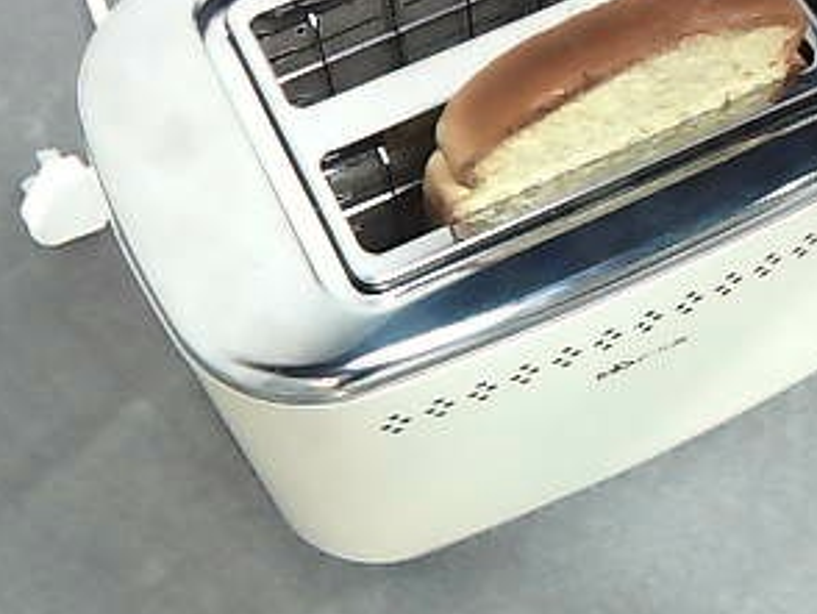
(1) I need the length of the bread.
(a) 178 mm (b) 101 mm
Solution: b
